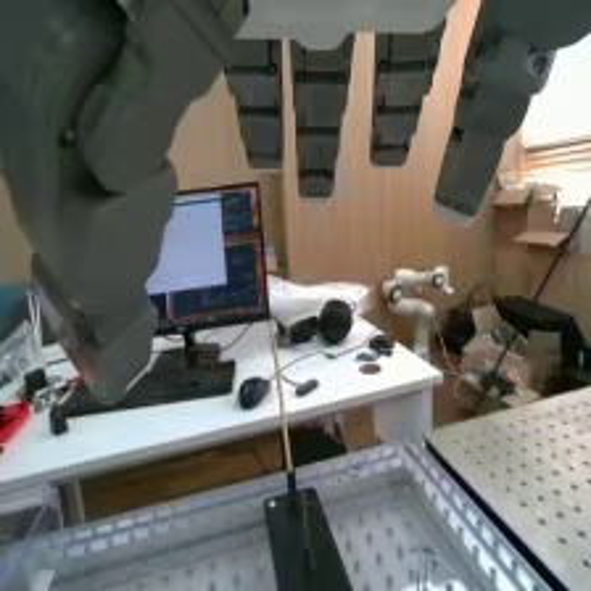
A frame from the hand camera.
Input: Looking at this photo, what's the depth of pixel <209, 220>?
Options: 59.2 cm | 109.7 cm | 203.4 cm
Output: 109.7 cm
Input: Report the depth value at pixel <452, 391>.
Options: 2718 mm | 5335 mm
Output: 2718 mm
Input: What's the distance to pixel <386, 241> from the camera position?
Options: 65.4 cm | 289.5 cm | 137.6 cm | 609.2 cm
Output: 289.5 cm
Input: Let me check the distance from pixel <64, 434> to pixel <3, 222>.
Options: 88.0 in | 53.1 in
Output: 88.0 in
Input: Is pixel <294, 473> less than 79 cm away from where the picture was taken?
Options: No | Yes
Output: Yes
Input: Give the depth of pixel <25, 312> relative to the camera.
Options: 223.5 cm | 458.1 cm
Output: 223.5 cm
